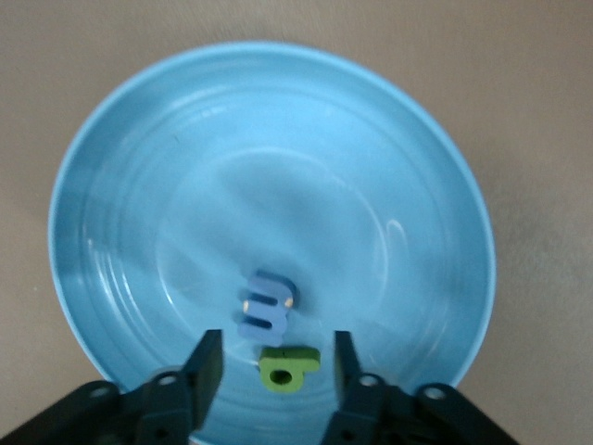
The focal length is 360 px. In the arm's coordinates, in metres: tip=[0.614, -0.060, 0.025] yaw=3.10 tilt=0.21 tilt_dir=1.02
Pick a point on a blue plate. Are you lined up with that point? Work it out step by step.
Blue plate: pixel (237, 159)
Where the gripper would land: (282, 340)
Gap right in the image ≈ -0.019 m
Gap up in the image ≈ 0.090 m
Image right, in the arm's axes = (cos(yaw), sin(yaw)) = (cos(3.10), sin(3.10)) = (-0.999, 0.042)
Image up, in the arm's axes = (-sin(yaw), cos(yaw)) = (-0.042, -0.999)
Move = gap right · image right + gap up · image up = -0.019 · (-0.999, 0.042) + 0.090 · (-0.042, -0.999) = (0.015, -0.091) m
Goal = tip + move = (0.614, -0.060) + (0.015, -0.091) = (0.629, -0.151) m
Length of the move = √(0.015² + (-0.091)²) = 0.092 m
Lined up (within 0.02 m)? 0.092 ≥ 0.02, so no
